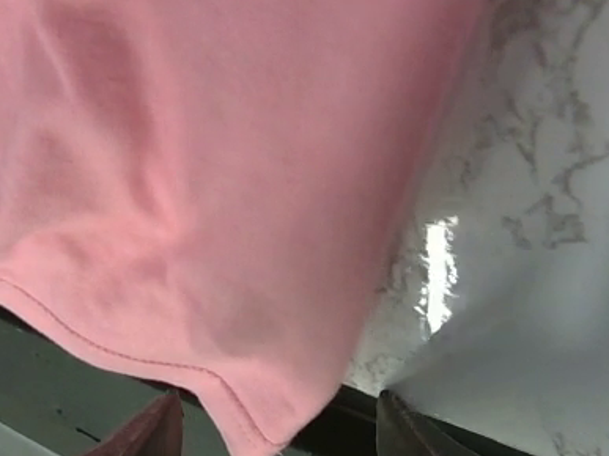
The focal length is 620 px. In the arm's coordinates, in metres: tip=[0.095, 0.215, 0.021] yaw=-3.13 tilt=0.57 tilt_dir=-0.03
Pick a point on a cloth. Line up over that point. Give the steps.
Cloth: at (151, 145)
Going straight down, the gripper lands at: (295, 384)
Offset right in the picture ~ -0.032 m
Offset up in the picture ~ 0.057 m
Picture right, in the arm's axes = (cos(yaw), sin(yaw)) = (cos(-3.13), sin(-3.13)) = (-1.000, -0.012)
Picture up, in the arm's axes = (-sin(yaw), cos(yaw)) = (0.012, -1.000)
Move = offset right * picture right + offset up * picture up = -0.032 * (-1.000, -0.012) + 0.057 * (0.012, -1.000) = (0.033, -0.057) m
Goal = tip + move = (0.095, 0.215) + (0.033, -0.057) = (0.128, 0.158) m
Length of the move = sqrt(0.033**2 + (-0.057)**2) = 0.066 m
Lined up before the move (within 0.02 m)? 0.066 >= 0.02, so no
